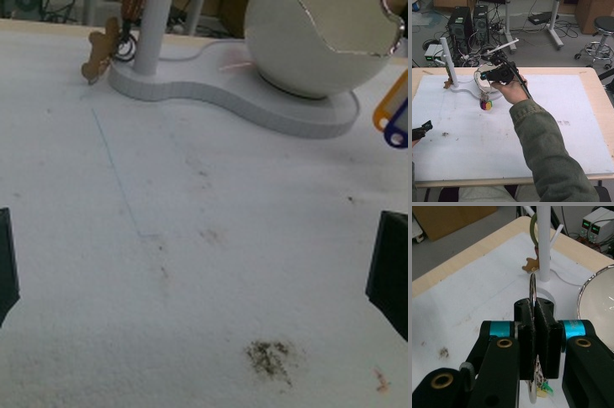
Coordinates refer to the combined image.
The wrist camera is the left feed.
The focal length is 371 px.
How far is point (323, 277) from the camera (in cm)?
21.3
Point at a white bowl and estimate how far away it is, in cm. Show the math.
Position in the image: (311, 43)
Opposite edges: (249, 49), (397, 49)
Apparent span = 397 - 249 = 148 px
Actual span ≈ 12.5 cm
Distance = focal length · actual span / apparent span = 371 · 12.5 / 148 = 31.3 cm
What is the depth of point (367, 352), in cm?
18.4
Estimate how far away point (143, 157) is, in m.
0.256
